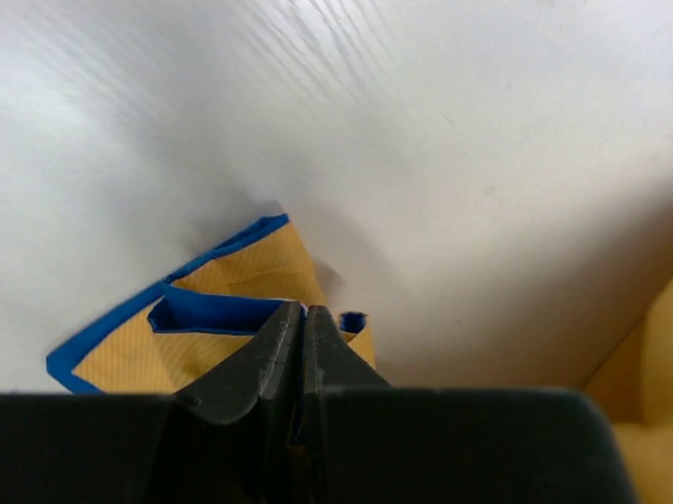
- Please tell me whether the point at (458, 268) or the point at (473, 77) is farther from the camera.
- The point at (458, 268).
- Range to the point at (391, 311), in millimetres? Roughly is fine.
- 232 millimetres.
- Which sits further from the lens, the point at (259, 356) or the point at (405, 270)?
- The point at (405, 270).
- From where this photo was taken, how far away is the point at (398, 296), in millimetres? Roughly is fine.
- 228 millimetres.
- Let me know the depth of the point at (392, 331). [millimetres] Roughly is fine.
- 238 millimetres.
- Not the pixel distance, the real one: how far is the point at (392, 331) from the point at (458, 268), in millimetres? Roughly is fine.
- 46 millimetres.
